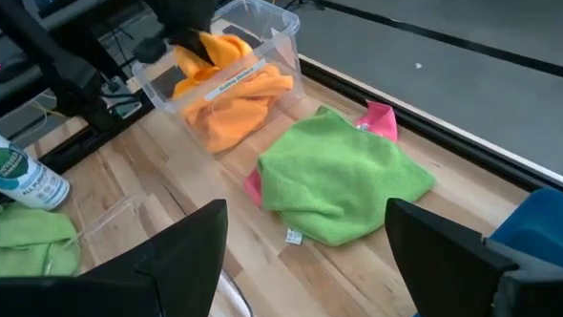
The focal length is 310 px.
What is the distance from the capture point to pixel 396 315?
1.106 feet

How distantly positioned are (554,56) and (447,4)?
2.539ft

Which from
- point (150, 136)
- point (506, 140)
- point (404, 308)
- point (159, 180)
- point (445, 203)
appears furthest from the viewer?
point (506, 140)

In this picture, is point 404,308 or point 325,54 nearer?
point 404,308

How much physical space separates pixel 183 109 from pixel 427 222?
0.42m

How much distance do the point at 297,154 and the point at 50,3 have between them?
913mm

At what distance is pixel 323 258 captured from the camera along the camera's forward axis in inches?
15.65

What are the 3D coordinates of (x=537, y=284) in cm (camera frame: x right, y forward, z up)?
(4.4, 5.3, -2.2)

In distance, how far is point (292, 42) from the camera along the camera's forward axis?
48.9 cm

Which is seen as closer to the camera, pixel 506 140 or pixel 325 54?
pixel 506 140

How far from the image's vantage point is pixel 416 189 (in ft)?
1.33

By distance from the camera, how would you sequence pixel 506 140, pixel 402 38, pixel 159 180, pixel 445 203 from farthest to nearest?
1. pixel 402 38
2. pixel 506 140
3. pixel 159 180
4. pixel 445 203

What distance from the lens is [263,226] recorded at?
1.471ft

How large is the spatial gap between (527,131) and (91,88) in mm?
1635

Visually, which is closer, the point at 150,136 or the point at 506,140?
the point at 150,136

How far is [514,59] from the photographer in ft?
5.30

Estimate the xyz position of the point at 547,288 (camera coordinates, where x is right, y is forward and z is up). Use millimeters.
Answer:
(43, 50, -21)

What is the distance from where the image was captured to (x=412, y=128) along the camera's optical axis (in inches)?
18.68

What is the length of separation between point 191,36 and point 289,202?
27.8 cm

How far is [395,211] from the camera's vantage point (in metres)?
0.10

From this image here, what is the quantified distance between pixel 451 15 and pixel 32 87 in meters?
2.23

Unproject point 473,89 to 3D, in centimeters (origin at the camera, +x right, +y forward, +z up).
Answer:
(98.0, 157.2, 35.3)

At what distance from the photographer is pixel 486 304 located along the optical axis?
62 mm
